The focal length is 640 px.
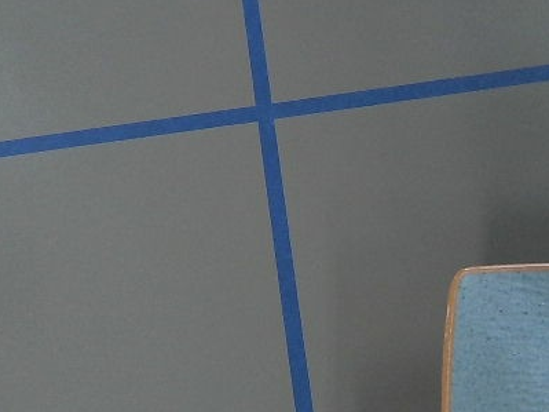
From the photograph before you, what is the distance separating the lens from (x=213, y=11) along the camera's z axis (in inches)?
16.03

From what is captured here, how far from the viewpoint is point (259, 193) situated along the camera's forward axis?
1.274 feet

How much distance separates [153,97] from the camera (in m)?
0.400

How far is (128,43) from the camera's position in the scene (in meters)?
0.406

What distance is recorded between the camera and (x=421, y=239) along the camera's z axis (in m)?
0.379

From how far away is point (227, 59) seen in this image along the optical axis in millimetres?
402

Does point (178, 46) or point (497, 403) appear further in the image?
point (178, 46)

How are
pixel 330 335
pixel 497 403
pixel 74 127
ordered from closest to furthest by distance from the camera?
pixel 497 403
pixel 330 335
pixel 74 127

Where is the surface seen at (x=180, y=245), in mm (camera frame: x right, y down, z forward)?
(-56, 24, 385)

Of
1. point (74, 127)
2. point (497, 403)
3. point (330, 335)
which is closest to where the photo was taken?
point (497, 403)

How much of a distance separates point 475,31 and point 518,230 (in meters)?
0.126

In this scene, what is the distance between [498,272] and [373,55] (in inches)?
6.32

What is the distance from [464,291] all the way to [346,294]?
0.278ft

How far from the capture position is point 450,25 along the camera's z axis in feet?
1.309

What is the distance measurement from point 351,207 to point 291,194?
1.47 inches

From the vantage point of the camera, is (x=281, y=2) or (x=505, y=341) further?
(x=281, y=2)

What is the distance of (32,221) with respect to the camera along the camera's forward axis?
15.43 inches

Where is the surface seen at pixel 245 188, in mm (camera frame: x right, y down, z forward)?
(-18, -11, 389)

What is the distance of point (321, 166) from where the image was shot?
1.276 feet

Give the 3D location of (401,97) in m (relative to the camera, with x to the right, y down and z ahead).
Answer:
(0.078, -0.067, 0.393)

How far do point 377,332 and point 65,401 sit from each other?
18.8cm

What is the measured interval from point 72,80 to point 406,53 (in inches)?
8.26
